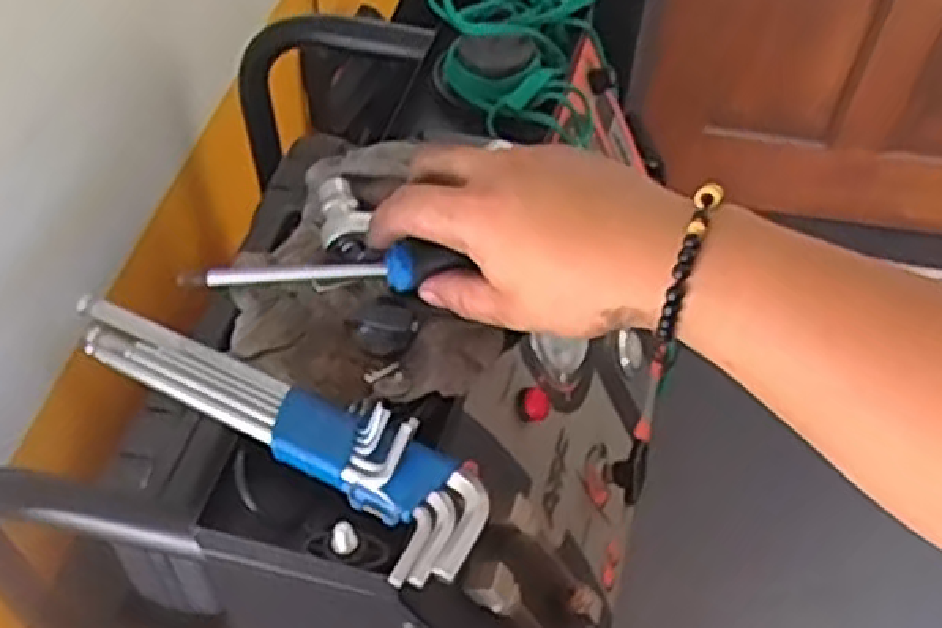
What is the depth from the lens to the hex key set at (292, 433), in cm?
44.2
